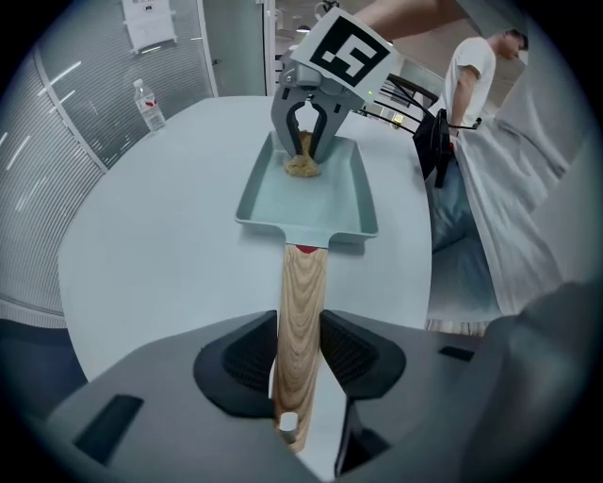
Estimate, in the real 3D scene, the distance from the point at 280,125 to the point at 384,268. ~237 millimetres
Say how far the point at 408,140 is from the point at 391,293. ~497 millimetres
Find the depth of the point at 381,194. ~222 millimetres
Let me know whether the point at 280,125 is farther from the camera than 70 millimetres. yes
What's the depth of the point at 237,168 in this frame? ~219 millimetres
